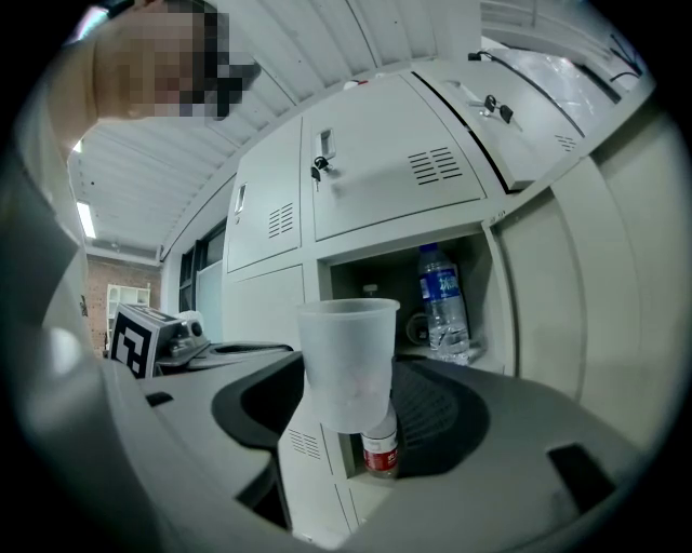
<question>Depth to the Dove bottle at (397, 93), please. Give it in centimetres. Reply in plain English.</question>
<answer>This photo doesn't show any Dove bottle.</answer>
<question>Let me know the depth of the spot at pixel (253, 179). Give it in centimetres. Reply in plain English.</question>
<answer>The spot at pixel (253, 179) appears at a camera distance of 38.2 centimeters.</answer>
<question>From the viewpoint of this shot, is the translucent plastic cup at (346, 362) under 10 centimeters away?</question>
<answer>yes</answer>
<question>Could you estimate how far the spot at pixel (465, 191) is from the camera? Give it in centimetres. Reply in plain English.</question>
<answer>In this image, the depth of the spot at pixel (465, 191) is roughly 17.6 centimeters.</answer>
